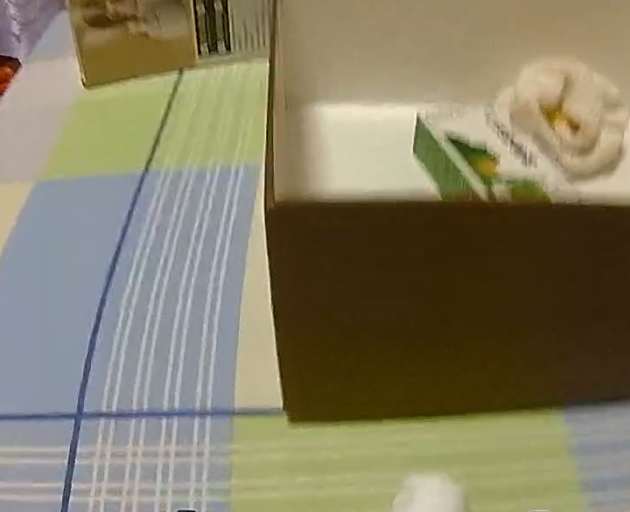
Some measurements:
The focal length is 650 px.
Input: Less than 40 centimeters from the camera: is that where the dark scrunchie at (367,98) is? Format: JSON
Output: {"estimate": null}
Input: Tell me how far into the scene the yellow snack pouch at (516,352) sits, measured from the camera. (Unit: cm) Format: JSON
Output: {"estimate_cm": null}
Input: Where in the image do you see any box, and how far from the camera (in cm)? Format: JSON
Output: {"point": [602, 326], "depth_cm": 23.2}
